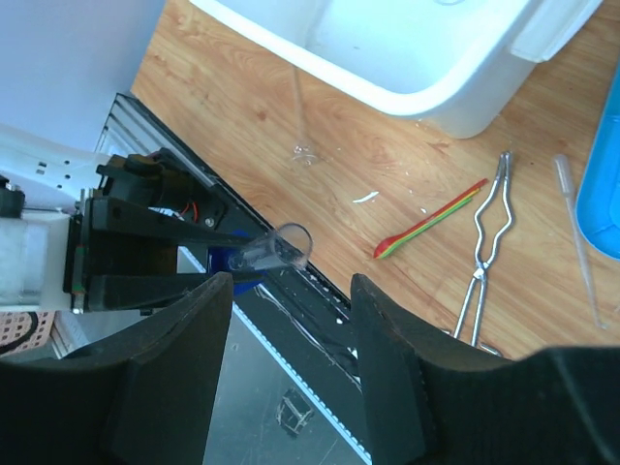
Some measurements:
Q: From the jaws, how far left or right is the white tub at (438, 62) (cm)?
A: 15.0 centimeters right
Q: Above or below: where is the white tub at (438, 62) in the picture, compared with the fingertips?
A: above
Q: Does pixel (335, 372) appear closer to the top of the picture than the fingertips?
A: no
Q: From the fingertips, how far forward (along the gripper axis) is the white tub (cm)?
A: 32.3 centimeters
